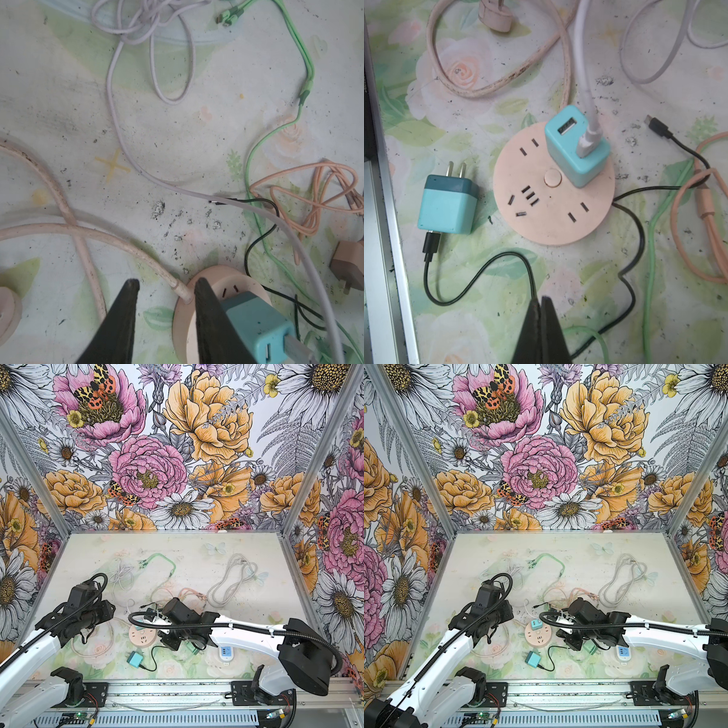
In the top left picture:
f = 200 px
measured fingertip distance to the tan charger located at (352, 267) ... 30 centimetres
